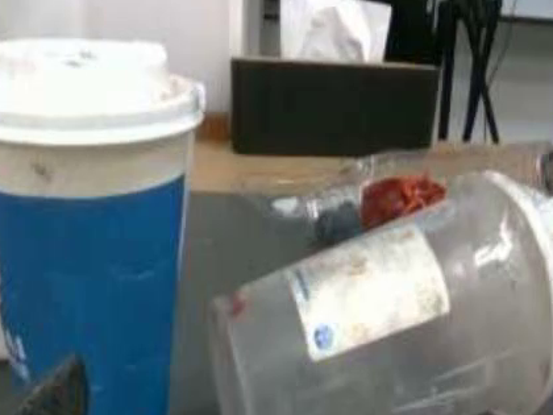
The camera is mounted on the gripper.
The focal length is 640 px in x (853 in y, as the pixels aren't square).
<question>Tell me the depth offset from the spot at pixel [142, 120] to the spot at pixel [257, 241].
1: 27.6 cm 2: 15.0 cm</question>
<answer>1</answer>
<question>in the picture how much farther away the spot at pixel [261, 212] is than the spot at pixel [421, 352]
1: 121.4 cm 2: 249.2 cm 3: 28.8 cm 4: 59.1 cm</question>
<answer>3</answer>
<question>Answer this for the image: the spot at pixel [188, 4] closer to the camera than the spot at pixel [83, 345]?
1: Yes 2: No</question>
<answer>2</answer>
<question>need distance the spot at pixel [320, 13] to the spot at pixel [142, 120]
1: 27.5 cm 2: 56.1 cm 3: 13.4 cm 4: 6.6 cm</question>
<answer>2</answer>
